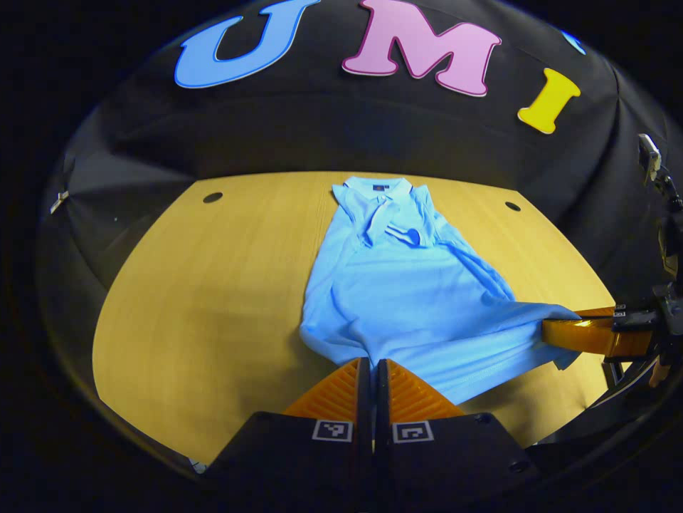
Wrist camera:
The light blue polo shirt near [405, 285] sits 300 mm from the camera.
Comparing the surface at [277, 373] with the surface at [289, 130], the nearer to the camera is the surface at [277, 373].
The camera is separated from the wooden table near [206, 285] by 296 mm.
